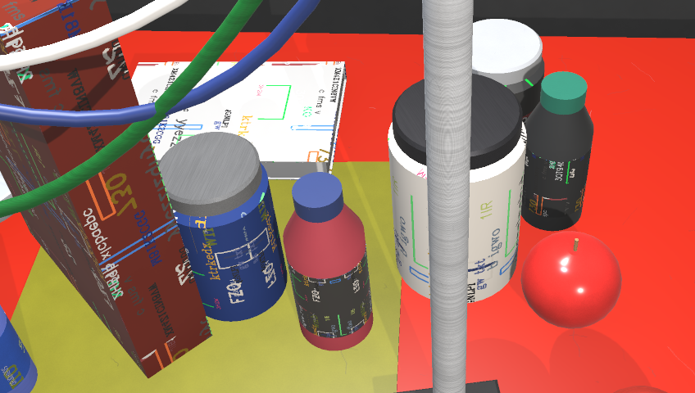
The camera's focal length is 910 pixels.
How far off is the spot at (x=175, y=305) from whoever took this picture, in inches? I'd say 23.2 inches.
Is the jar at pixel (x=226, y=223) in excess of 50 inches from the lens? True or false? false
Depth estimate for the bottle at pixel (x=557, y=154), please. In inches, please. Approximately 24.5 inches.
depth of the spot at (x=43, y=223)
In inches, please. 24.5 inches.
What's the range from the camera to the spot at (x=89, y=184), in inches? 19.3 inches from the camera.
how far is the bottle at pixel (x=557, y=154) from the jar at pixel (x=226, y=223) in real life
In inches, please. Somewhere around 9.1 inches.
